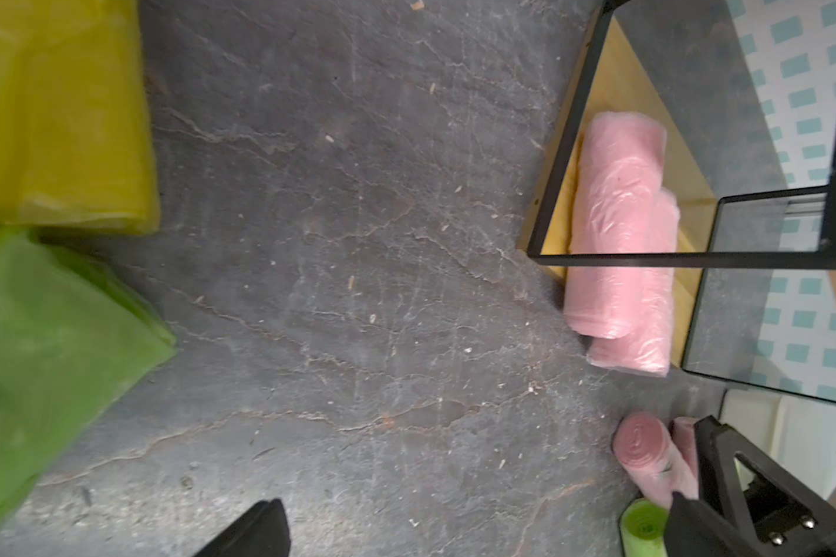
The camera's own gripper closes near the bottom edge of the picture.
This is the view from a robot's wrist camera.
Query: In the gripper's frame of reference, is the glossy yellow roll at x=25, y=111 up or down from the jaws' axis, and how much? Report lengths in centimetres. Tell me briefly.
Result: 8.4 centimeters up relative to the gripper axis.
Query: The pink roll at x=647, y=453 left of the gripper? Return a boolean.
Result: False
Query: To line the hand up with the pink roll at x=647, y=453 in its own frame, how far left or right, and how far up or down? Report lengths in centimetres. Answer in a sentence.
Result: To center the pink roll at x=647, y=453 on the tool axis, the gripper moves 16.1 centimeters to the right and 18.6 centimeters down.
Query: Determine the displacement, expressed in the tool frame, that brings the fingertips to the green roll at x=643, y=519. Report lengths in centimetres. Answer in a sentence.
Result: Move 17.8 centimeters to the right, 27.8 centimeters down and 20.5 centimeters forward.
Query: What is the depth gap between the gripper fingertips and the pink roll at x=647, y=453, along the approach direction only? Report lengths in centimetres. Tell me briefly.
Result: Something like 19.9 centimeters.
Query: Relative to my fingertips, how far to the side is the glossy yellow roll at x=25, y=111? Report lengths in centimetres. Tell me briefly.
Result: Probably 11.2 centimeters to the left.
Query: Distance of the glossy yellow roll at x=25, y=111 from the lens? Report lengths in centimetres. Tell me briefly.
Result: Maybe 9.8 centimeters.
